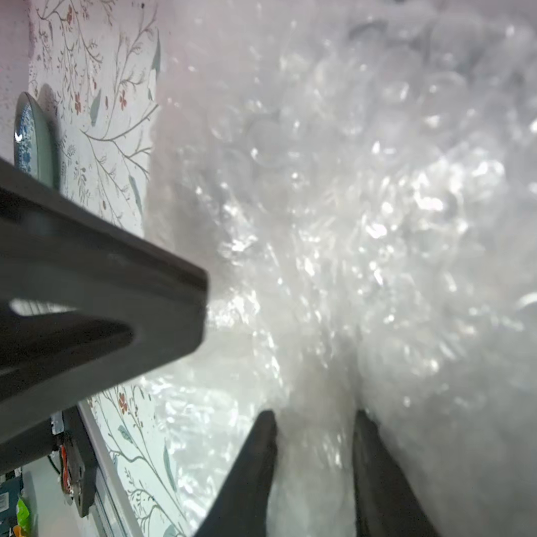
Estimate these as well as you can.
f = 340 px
Operator: how far away is the bubble wrap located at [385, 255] from the camera in this shot
Robot: 9.3cm
Operator: Test item: indicate whether the bubble wrap is located left or right of the gripper.
Robot: right
Operator: Vertically, in the gripper's view, how far is the bubble wrap from the jaws' center line?
Robot: 4.3cm up
